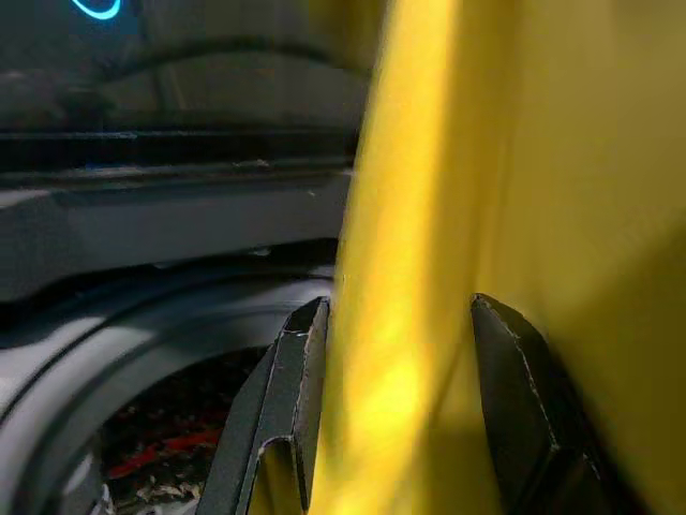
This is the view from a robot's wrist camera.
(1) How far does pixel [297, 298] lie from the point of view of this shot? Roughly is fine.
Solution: It's 45 centimeters away.
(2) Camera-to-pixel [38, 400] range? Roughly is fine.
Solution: 30 centimeters from the camera.
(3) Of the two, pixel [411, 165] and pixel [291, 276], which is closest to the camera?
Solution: Pixel [411, 165], I think.
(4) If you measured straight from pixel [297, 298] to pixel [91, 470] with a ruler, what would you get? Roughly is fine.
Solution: 23 centimeters or so.
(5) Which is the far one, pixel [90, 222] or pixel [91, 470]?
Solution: Farther: pixel [91, 470]
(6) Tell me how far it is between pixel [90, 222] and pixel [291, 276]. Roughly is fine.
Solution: Roughly 19 centimeters in a straight line.
